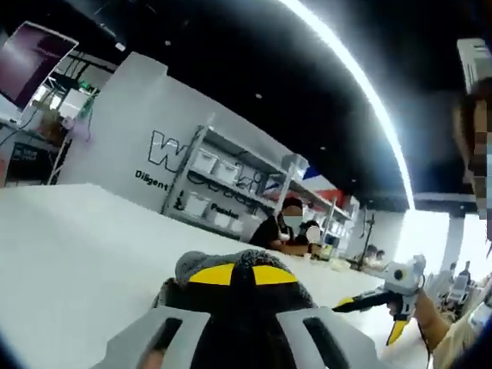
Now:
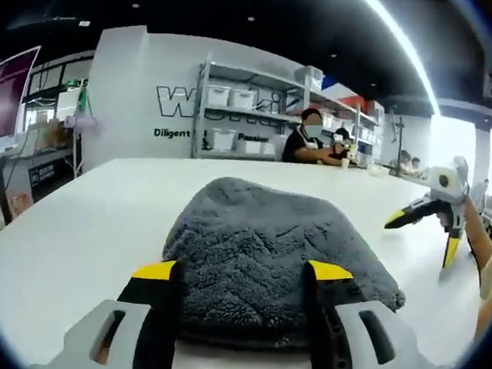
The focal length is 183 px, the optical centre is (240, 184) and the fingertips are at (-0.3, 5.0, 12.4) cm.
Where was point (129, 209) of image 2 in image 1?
[102, 248]
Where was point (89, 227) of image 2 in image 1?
[65, 251]
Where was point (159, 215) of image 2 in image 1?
[129, 263]
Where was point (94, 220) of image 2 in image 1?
[69, 244]
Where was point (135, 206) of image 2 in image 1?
[107, 247]
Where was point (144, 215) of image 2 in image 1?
[115, 260]
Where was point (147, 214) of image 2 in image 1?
[118, 259]
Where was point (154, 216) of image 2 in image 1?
[124, 263]
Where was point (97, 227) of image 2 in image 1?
[72, 254]
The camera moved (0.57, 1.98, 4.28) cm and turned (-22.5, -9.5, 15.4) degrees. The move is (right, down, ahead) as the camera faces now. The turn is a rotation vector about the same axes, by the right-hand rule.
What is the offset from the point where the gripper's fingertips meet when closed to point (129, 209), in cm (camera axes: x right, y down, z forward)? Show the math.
Same point in image 1: (102, 248)
Lens distortion: too large to triangulate
Depth by eye ≈ 27.4 cm
Right of the camera ≈ -19.6 cm
Down from the camera ≈ 4.4 cm
From the fingertips = (right, down, depth) - fingertips = (-19.6, 4.4, 27.4) - (-0.3, 5.0, 12.4) = (-19.3, -0.6, 15.0) cm
Would closing now pinch that exact spot? no
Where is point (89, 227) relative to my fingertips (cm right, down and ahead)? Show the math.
Same point in image 1: (65, 251)
Lens distortion: too large to triangulate
Depth by eye ≈ 19.1 cm
Right of the camera ≈ -22.0 cm
Down from the camera ≈ 6.3 cm
From the fingertips = (right, down, depth) - fingertips = (-22.0, 6.3, 19.1) - (-0.3, 5.0, 12.4) = (-21.7, 1.3, 6.7) cm
Would closing now pinch that exact spot? no
